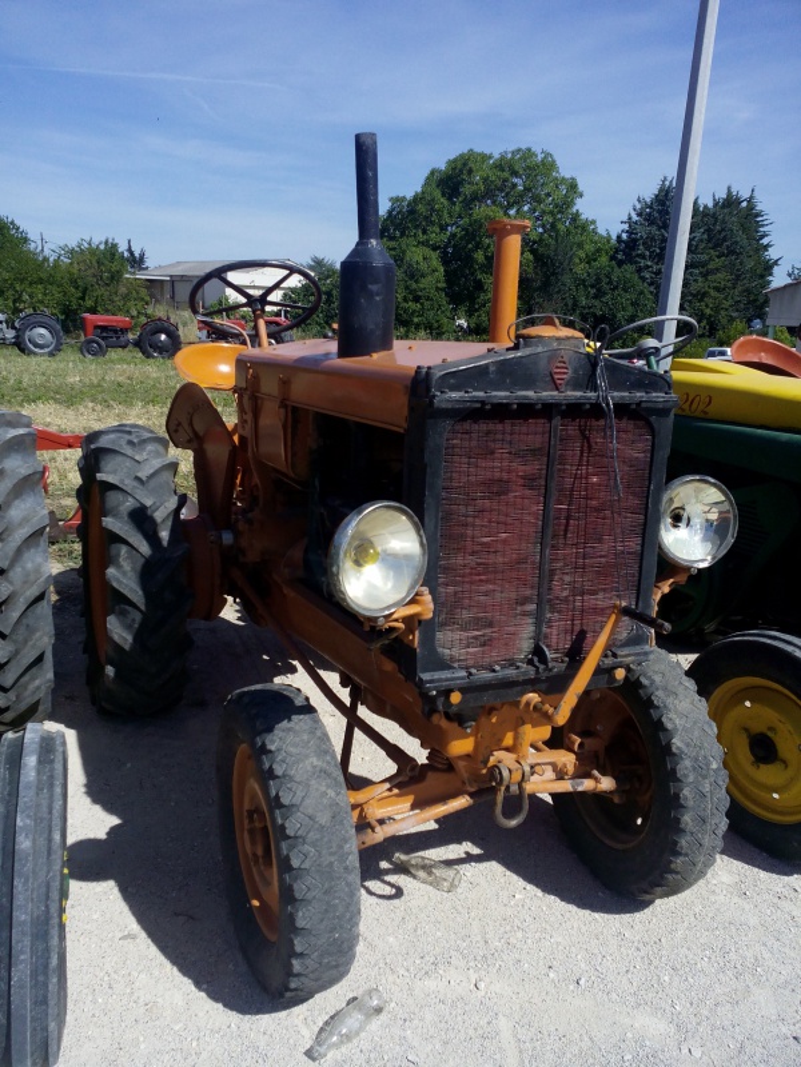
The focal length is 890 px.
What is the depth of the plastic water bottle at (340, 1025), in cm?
232.8
